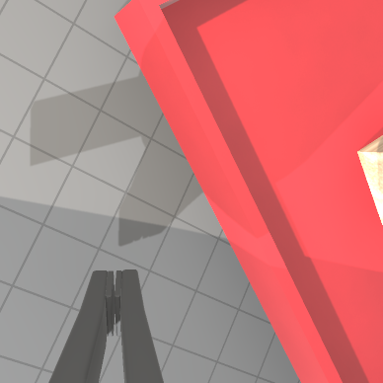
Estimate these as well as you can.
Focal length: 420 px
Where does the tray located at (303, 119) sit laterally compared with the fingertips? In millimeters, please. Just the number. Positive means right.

+98

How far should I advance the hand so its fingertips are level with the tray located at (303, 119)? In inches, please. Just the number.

3.1

